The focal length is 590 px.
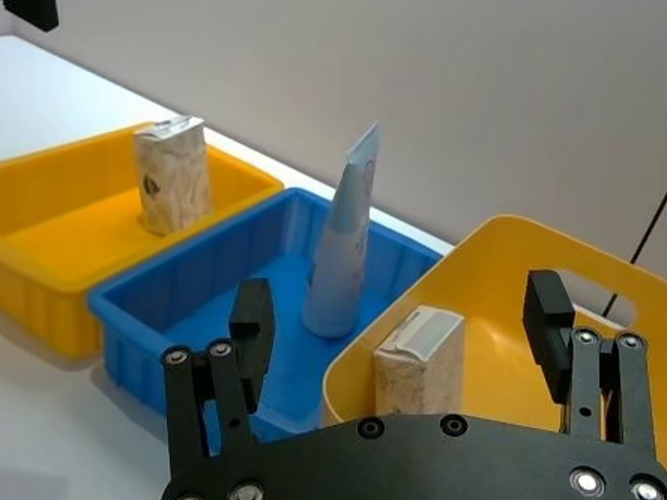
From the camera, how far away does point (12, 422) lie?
39.4 centimetres

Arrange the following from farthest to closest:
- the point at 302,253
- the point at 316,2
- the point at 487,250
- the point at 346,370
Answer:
the point at 316,2 → the point at 302,253 → the point at 487,250 → the point at 346,370

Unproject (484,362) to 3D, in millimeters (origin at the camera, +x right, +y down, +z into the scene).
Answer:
(130, 97, 503)

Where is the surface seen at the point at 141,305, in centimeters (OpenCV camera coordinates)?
(-13.5, 3.9, 43.2)

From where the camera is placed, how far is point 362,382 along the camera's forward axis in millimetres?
352

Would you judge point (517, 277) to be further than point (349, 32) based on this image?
No

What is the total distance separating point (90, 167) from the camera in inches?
22.48

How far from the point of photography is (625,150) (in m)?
0.547

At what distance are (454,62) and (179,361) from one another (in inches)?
20.83

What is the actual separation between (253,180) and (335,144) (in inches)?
7.21

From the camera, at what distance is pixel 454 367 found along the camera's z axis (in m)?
0.387

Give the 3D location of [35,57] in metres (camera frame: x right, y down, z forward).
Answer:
(-0.431, -0.280, 0.873)

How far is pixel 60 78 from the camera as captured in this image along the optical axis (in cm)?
83.8

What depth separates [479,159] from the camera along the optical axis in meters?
0.633

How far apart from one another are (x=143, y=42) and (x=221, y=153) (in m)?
0.337

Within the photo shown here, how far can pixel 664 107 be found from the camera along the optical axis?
1.686ft

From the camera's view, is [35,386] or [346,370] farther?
[35,386]

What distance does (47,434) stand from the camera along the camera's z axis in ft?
1.283

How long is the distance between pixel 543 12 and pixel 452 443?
529 millimetres

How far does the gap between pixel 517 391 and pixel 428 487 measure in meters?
0.410

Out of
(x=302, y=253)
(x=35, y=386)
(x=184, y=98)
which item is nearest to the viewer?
(x=35, y=386)

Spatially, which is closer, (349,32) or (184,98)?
(349,32)

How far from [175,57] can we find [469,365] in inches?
22.80
